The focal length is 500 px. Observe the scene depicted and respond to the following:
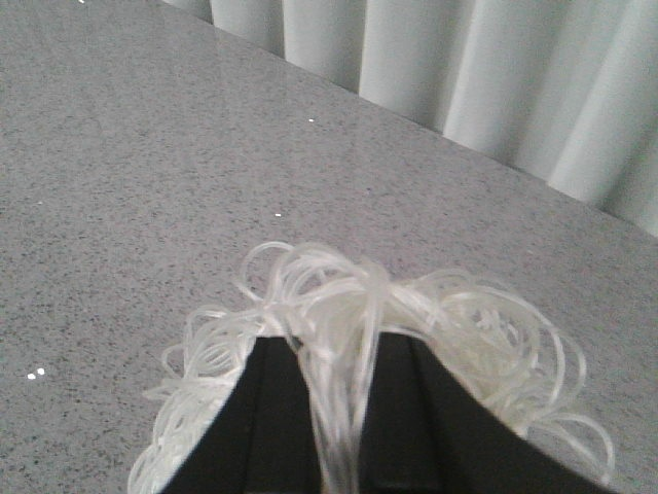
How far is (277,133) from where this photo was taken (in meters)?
0.584

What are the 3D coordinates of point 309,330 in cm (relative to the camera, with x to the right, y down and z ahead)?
(-0.4, 2.5, 13.3)

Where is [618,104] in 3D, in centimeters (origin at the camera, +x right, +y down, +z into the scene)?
(26.7, -11.9, 46.6)

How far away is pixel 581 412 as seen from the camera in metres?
0.366

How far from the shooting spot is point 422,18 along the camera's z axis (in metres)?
0.562

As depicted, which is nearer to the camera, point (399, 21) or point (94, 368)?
point (94, 368)

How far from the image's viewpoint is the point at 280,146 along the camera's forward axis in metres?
0.568

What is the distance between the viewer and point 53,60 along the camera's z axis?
671mm

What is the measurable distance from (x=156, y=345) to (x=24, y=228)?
18.6 cm

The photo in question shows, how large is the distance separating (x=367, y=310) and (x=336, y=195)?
37.7cm

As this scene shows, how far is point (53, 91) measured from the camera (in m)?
0.620

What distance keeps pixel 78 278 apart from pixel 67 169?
5.95 inches

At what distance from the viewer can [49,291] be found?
0.417 meters

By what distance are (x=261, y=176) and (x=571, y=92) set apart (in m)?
0.318

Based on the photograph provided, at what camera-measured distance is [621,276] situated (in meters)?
0.458

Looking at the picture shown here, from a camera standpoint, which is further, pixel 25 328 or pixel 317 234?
pixel 317 234

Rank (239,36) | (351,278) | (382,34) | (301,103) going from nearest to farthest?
(351,278), (382,34), (301,103), (239,36)

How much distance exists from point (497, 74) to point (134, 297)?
0.414 metres

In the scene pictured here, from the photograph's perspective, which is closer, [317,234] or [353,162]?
[317,234]

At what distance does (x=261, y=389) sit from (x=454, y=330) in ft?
0.325

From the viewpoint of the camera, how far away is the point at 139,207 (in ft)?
1.605

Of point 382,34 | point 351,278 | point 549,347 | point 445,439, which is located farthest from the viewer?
point 382,34

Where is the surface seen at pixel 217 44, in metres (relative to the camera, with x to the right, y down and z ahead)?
(-0.154, -0.270, 0.722)
